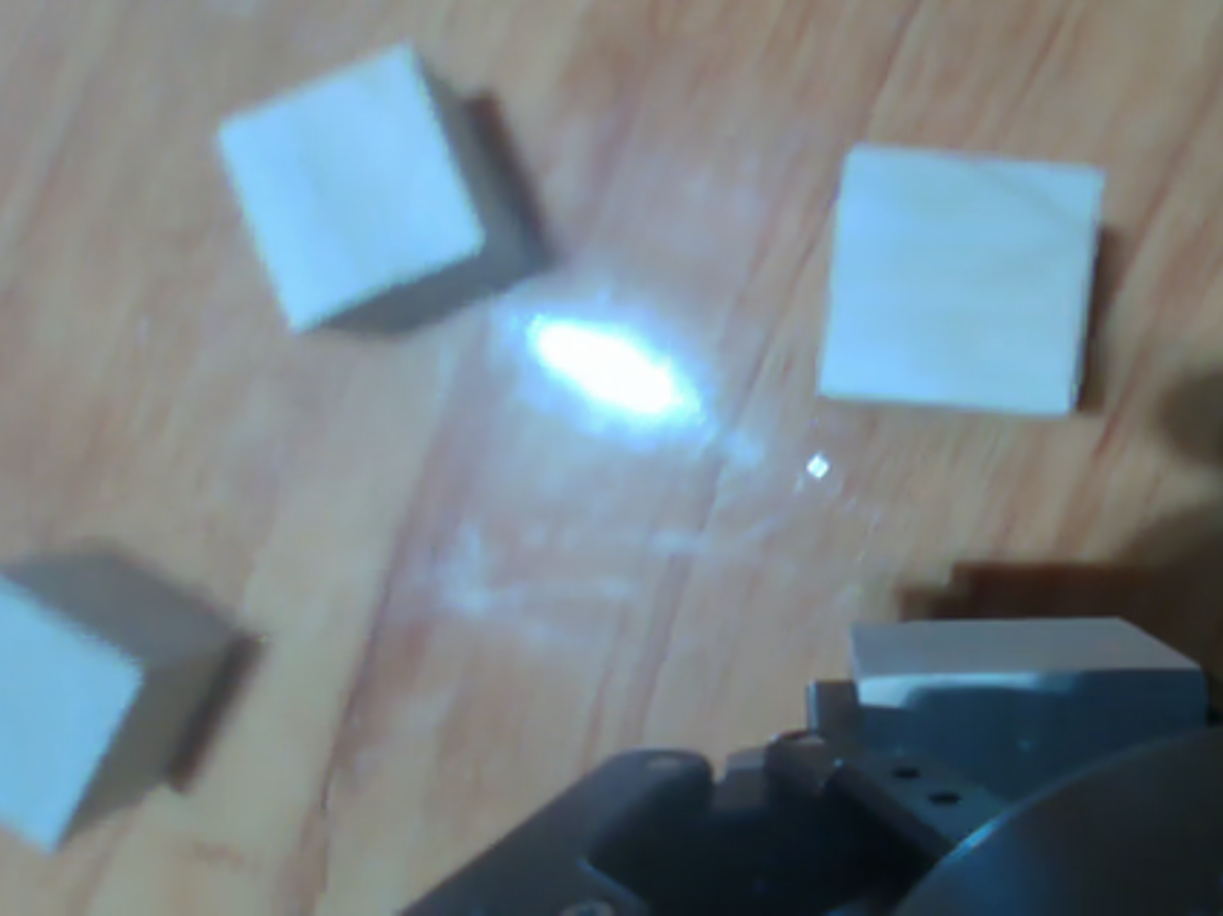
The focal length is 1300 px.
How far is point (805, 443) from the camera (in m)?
0.35
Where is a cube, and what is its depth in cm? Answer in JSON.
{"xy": [371, 163], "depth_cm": 30.7}
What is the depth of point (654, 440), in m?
0.35
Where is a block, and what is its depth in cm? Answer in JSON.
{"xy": [967, 232], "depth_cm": 25.5}
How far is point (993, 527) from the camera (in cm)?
35.1
